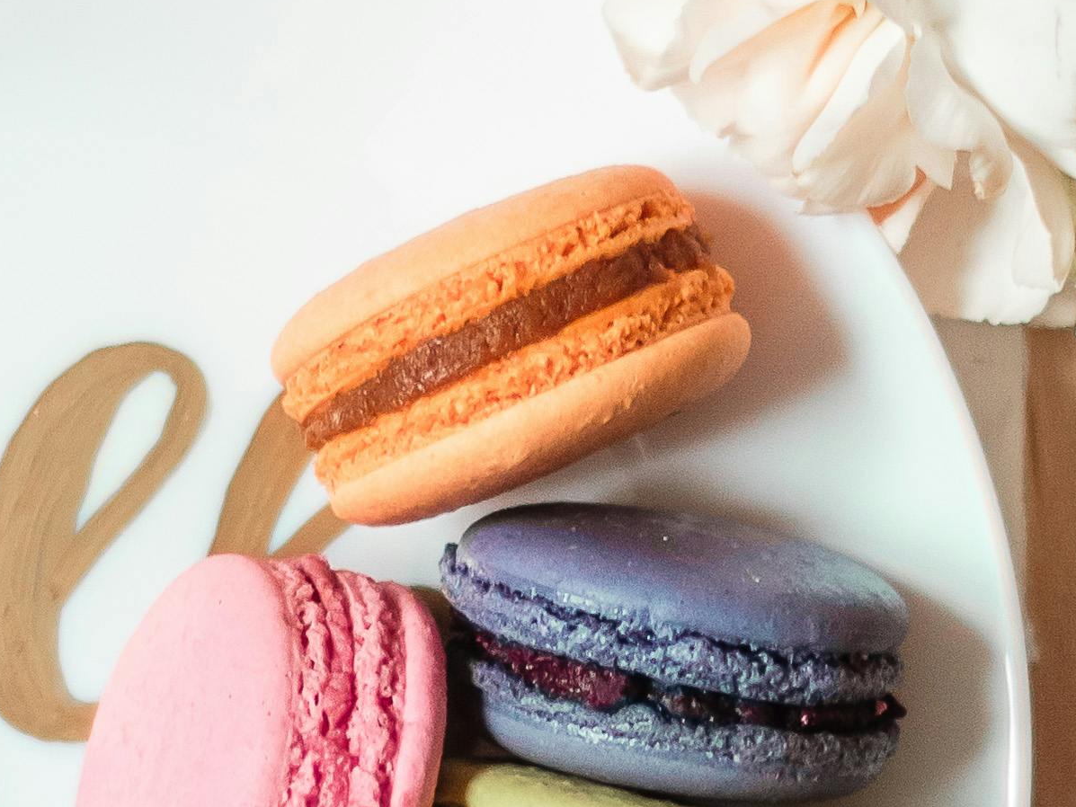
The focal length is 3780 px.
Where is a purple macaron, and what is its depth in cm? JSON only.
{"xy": [680, 652], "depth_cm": 36.5}
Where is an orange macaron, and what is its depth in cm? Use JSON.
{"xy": [509, 345], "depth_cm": 36.9}
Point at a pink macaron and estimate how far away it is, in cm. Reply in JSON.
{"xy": [257, 784], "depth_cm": 36.3}
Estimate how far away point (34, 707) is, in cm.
39.3
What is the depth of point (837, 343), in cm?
38.2
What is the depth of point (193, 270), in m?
0.393
